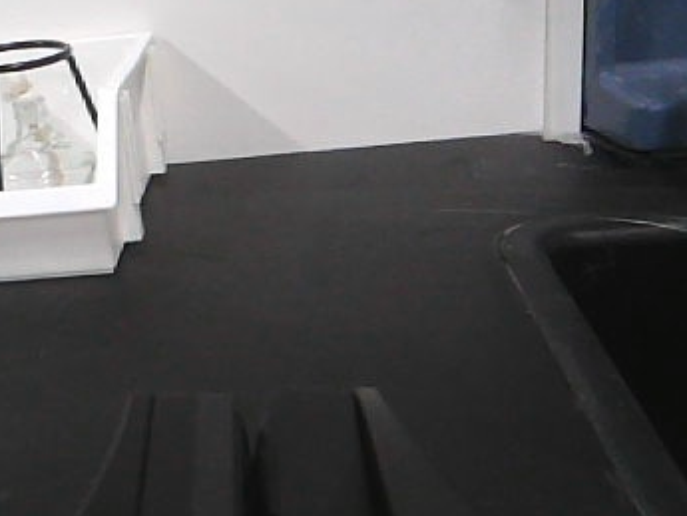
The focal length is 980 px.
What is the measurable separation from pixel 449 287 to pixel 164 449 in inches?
19.31

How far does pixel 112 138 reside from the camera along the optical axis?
0.597 m

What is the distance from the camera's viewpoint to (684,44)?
2.579ft

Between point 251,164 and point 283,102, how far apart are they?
0.058 m

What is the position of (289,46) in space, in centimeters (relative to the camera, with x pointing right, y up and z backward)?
(-4.3, 17.2, -79.5)

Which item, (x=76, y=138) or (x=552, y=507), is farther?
(x=76, y=138)

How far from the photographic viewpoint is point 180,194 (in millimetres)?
756

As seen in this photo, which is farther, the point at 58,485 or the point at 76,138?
the point at 76,138

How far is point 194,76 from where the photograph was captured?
799 mm

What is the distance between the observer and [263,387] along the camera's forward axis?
19.53 inches

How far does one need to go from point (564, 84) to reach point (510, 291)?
0.292m

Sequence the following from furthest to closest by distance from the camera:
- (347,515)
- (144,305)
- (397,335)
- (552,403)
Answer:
(144,305), (397,335), (552,403), (347,515)

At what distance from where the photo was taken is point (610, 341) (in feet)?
2.178

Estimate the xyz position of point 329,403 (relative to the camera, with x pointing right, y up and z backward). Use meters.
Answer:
(-0.002, -0.016, -0.111)

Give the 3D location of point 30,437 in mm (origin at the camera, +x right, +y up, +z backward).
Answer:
(-149, -86, -467)

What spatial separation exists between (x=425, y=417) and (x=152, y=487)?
1.248 ft

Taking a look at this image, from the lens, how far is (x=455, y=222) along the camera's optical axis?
2.202 feet

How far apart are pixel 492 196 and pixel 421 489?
62.6 cm

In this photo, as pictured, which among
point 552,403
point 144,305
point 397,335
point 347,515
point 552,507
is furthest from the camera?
point 144,305

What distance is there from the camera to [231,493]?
0.093 metres

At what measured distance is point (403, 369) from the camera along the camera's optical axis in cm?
50.5

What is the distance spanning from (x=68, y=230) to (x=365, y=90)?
305 millimetres

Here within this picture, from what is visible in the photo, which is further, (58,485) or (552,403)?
(552,403)
